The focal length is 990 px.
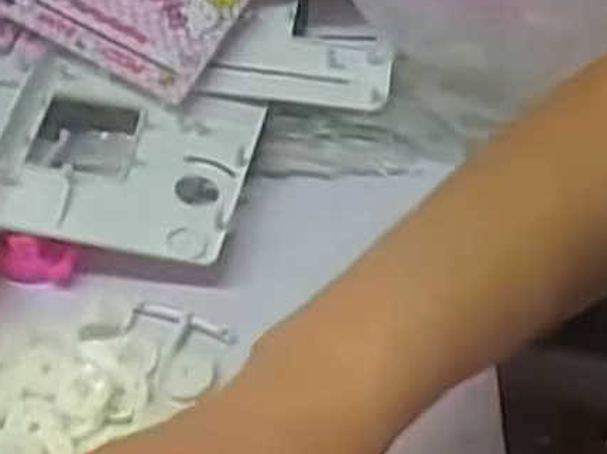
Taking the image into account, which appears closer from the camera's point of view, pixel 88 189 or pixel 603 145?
pixel 603 145

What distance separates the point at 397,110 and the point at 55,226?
186 millimetres

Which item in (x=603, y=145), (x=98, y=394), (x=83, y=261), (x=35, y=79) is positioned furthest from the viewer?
(x=35, y=79)

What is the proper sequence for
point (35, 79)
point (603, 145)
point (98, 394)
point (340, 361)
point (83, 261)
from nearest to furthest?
point (340, 361) < point (603, 145) < point (98, 394) < point (83, 261) < point (35, 79)

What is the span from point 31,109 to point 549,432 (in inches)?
27.81

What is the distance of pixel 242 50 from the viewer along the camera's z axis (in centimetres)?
53.8

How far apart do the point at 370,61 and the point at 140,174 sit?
0.144 m

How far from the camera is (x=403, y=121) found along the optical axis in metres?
0.520

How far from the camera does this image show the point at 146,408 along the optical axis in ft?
1.360

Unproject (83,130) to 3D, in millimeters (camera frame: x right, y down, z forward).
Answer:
(-115, -51, 520)

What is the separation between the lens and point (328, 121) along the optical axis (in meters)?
0.522

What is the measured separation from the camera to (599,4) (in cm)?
51.7

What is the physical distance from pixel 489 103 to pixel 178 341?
0.201 meters

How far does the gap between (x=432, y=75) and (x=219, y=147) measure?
11.5 cm

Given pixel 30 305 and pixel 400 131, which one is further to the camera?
pixel 400 131

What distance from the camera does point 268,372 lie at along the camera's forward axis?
10.69 inches

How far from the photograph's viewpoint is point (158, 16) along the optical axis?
52.2 centimetres

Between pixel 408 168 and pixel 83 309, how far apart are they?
183mm

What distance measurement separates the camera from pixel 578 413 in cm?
103.3

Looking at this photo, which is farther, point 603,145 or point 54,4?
point 54,4

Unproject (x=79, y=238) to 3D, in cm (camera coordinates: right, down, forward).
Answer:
(-10.0, 0.5, 44.5)

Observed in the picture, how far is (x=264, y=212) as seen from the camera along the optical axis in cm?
50.5

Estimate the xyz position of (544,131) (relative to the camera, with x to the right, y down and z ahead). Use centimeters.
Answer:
(8.5, -3.4, 34.7)
